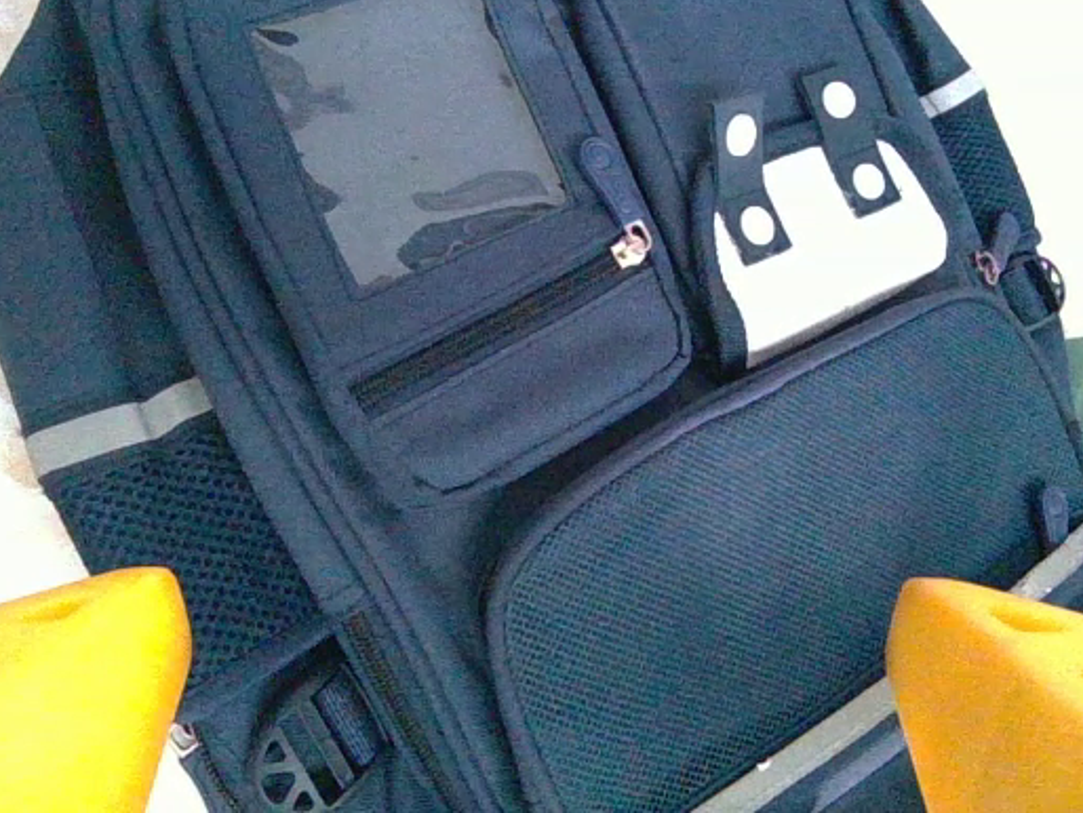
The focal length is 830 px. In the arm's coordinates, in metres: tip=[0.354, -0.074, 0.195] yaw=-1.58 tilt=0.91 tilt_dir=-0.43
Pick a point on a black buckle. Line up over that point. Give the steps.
Black buckle: pixel (323, 738)
Where the gripper would land: (275, 613)
Gap right in the image: about 0.014 m
Gap up in the image: about -0.030 m
Image right, in the arm's axes = (cos(yaw), sin(yaw)) = (cos(-1.58), sin(-1.58)) = (-0.009, -1.000)
Image up, in the arm's axes = (-sin(yaw), cos(yaw)) = (1.000, -0.009)
Move = gap right * image right + gap up * image up = 0.014 * (-0.009, -1.000) + (-0.030) * (1.000, -0.009) = (-0.030, -0.014) m
New position = tip + move = (0.354, -0.074) + (-0.030, -0.014) = (0.324, -0.088) m
Length of the move = sqrt((-0.030)^2 + (-0.014)^2) = 0.033 m
Lined up already (within 0.02 m)? 0.033 >= 0.02, so no
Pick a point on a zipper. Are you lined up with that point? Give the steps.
Zipper: pixel (384, 390)
Where the gripper would land: (275, 613)
Gap right in the image: about 0.019 m
Gap up in the image: about 0.058 m
Image right, in the arm's axes = (cos(yaw), sin(yaw)) = (cos(-1.58), sin(-1.58)) = (-0.009, -1.000)
Image up, in the arm's axes = (-sin(yaw), cos(yaw)) = (1.000, -0.009)
Move = gap right * image right + gap up * image up = 0.019 * (-0.009, -1.000) + 0.058 * (1.000, -0.009) = (0.058, -0.020) m
New position = tip + move = (0.354, -0.074) + (0.058, -0.020) = (0.412, -0.094) m
Length of the move = sqrt(0.058^2 + (-0.020)^2) = 0.061 m
Lined up (within 0.02 m)? 0.061 >= 0.02, so no
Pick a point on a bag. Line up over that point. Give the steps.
Bag: pixel (510, 274)
Where the gripper would land: (275, 613)
Gap right in the image: about 0.054 m
Gap up in the image: about 0.097 m
Image right, in the arm's axes = (cos(yaw), sin(yaw)) = (cos(-1.58), sin(-1.58)) = (-0.009, -1.000)
Image up, in the arm's axes = (-sin(yaw), cos(yaw)) = (1.000, -0.009)
Move = gap right * image right + gap up * image up = 0.054 * (-0.009, -1.000) + 0.097 * (1.000, -0.009) = (0.097, -0.055) m
New position = tip + move = (0.354, -0.074) + (0.097, -0.055) = (0.451, -0.129) m
Length of the move = sqrt(0.097^2 + (-0.055)^2) = 0.112 m
Lined up already (within 0.02 m)? 0.112 >= 0.02, so no
